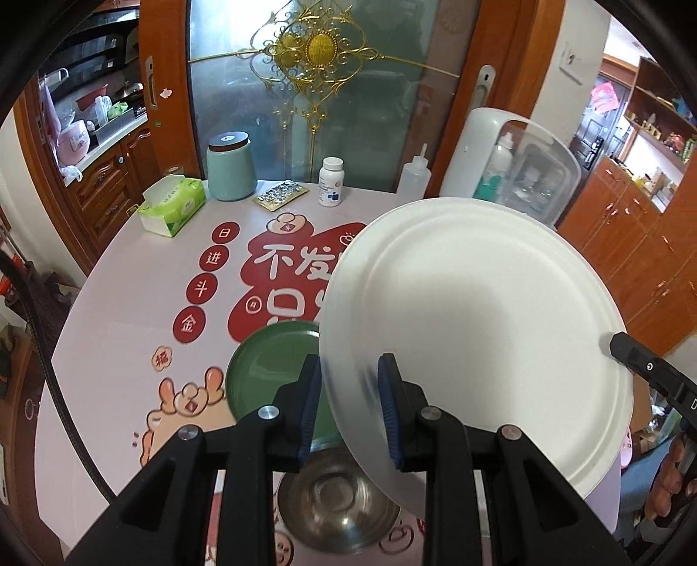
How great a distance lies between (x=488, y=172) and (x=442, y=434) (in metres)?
0.509

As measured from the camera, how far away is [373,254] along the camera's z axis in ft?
0.502

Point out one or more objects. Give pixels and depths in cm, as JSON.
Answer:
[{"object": "pill bottle", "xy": [331, 181], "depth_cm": 49.8}, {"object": "teal jar", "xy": [231, 168], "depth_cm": 47.0}, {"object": "green plate", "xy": [270, 375], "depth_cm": 32.3}, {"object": "large white plate", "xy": [479, 340], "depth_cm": 14.8}, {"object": "tissue pack", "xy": [172, 205], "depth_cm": 42.7}, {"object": "steel bowl", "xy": [336, 505], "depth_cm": 22.2}]

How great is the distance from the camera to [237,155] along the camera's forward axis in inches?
17.95

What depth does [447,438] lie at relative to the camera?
0.065 meters

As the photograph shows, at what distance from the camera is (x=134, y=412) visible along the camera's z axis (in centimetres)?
25.7

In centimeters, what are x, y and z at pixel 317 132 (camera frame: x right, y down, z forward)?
(-6.7, -37.5, 53.2)

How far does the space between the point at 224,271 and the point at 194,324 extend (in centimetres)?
10.8

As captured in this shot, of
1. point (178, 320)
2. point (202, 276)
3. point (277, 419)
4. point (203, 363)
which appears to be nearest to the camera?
point (277, 419)

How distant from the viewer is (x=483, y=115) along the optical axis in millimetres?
363

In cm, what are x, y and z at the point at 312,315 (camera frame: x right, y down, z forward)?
(-5.0, 2.8, 39.1)

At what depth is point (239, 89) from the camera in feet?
1.419

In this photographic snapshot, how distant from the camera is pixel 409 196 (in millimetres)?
547

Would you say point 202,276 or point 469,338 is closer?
point 469,338

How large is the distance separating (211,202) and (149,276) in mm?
229

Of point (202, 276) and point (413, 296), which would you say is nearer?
point (413, 296)

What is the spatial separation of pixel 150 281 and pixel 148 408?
0.227m

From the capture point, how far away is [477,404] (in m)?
0.131
